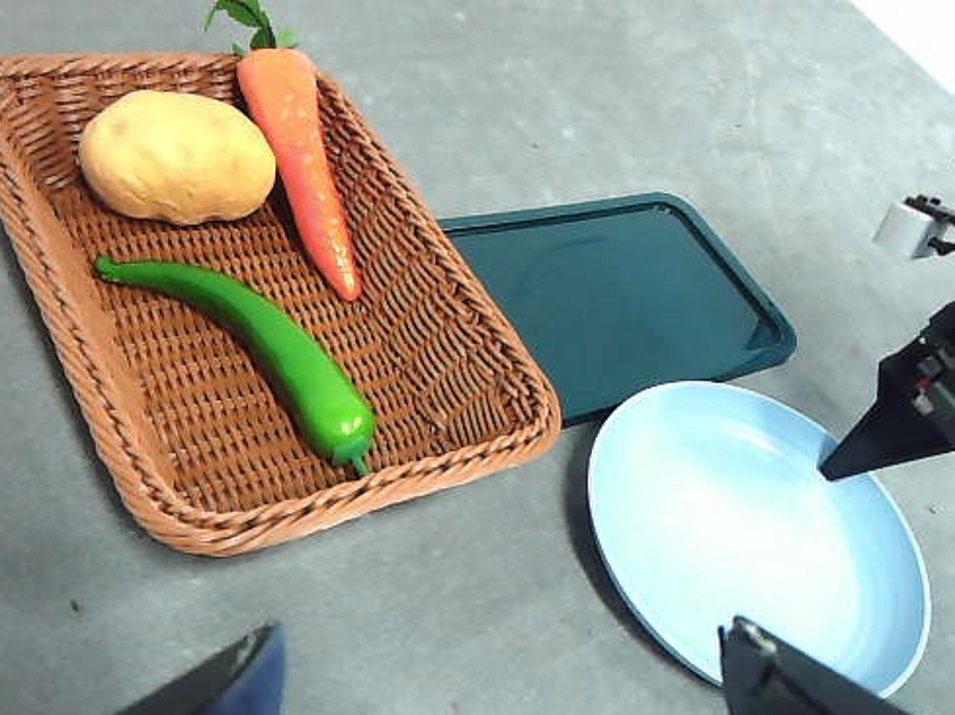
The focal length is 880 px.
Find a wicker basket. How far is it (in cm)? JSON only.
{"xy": [456, 419], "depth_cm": 43.9}
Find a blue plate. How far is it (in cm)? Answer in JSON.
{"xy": [727, 516], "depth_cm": 48.9}
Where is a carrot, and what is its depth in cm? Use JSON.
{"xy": [301, 147], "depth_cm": 46.2}
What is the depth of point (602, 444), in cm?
46.3
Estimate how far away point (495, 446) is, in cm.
38.3
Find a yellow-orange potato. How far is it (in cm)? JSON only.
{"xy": [176, 159], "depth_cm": 42.3}
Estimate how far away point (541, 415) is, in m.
0.406
